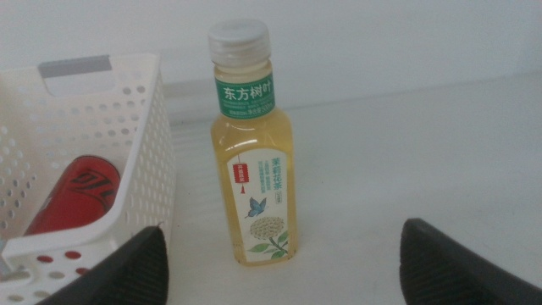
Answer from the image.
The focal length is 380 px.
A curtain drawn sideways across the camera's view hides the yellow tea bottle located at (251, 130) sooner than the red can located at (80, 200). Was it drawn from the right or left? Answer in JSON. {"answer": "right"}
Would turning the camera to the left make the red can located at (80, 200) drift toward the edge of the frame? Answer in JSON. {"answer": "no"}
